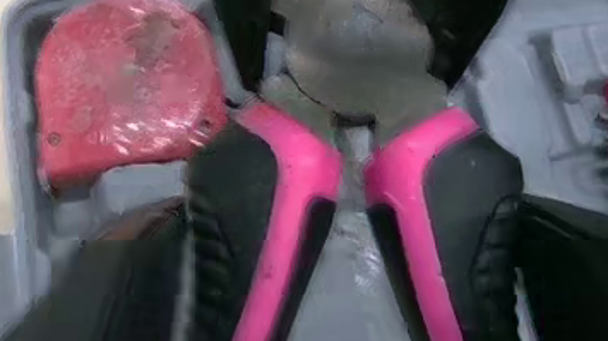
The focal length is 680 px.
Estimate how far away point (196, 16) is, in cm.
23.6
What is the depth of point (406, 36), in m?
0.097
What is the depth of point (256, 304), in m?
0.085
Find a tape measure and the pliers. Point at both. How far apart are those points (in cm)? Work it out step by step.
Tape measure: pixel (127, 81), depth ≈ 22.0 cm
Pliers: pixel (360, 41), depth ≈ 9.8 cm
Offset in the image plane ≈ 6.4 cm
Depth offset = 22.0 - 9.8 = 12.2 cm
Distance = √(offset in the image plane² + depth offset²) = √(6.4² + 12.2²) = 13.8 cm
